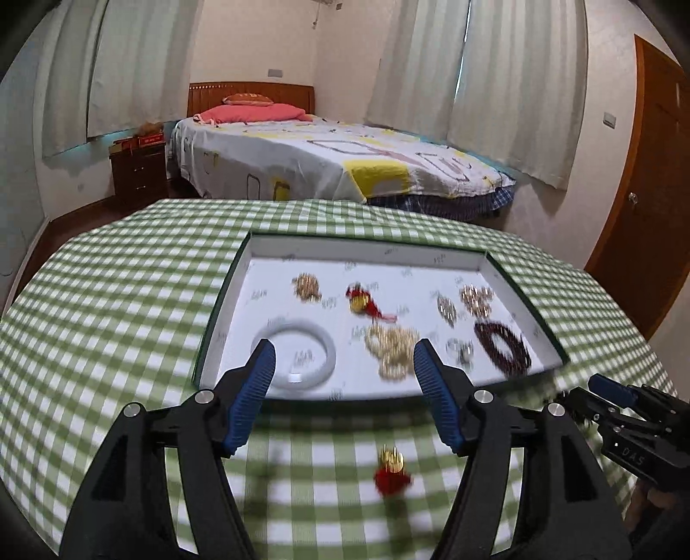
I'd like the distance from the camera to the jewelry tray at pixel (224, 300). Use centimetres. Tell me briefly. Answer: The z-distance from the camera to the jewelry tray at pixel (224, 300) is 21.4cm.
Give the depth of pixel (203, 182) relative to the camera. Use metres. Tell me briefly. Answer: Along the camera's viewing axis, pixel (203, 182) is 1.217m out.
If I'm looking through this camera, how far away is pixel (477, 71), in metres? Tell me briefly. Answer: The depth of pixel (477, 71) is 1.187m.
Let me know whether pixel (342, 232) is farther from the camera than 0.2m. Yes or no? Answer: Yes.
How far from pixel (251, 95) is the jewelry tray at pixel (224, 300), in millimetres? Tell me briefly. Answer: Pixel (251, 95) lies at a distance from the jewelry tray at pixel (224, 300) of about 2265mm.
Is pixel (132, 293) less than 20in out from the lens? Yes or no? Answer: Yes.
